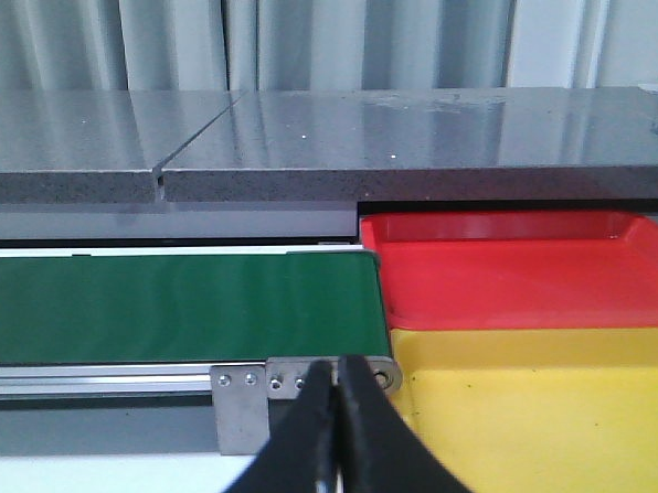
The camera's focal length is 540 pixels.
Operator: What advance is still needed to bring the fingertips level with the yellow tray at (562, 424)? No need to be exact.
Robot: Around 21 cm.
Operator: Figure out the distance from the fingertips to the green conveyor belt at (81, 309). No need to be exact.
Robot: Around 32 cm.
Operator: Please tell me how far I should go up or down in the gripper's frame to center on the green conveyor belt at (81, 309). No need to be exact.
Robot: Down: 10 cm.
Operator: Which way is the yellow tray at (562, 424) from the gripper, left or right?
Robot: Right.
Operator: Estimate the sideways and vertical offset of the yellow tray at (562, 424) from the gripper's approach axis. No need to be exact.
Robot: Right: 15 cm and down: 17 cm.
